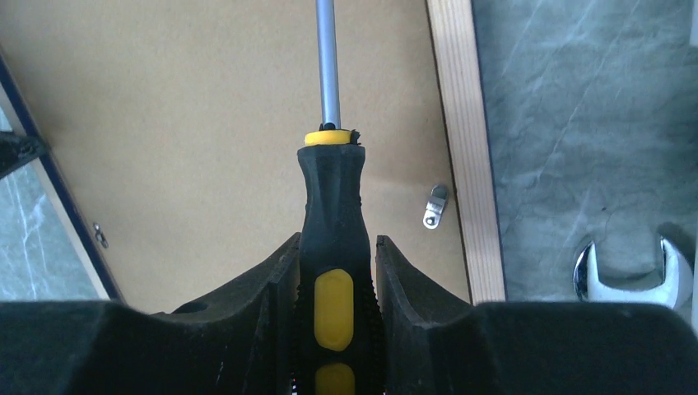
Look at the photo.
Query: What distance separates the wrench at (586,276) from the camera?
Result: 16.5 cm.
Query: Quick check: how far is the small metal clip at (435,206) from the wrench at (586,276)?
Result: 7.7 cm.
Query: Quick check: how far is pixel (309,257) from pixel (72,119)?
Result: 24.9 cm.
